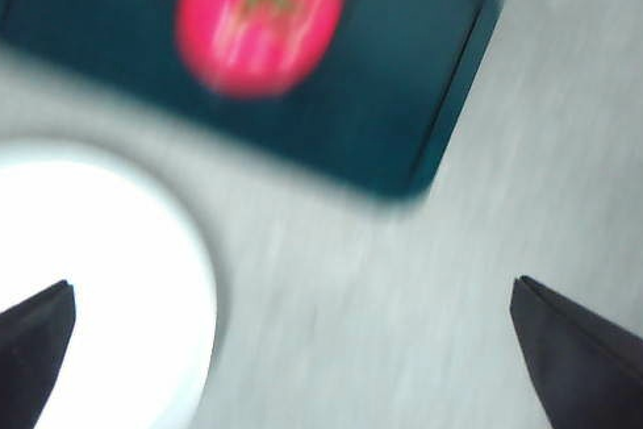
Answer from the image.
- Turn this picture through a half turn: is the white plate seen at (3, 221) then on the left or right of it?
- right
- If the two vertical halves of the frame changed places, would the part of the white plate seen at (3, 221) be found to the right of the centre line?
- yes
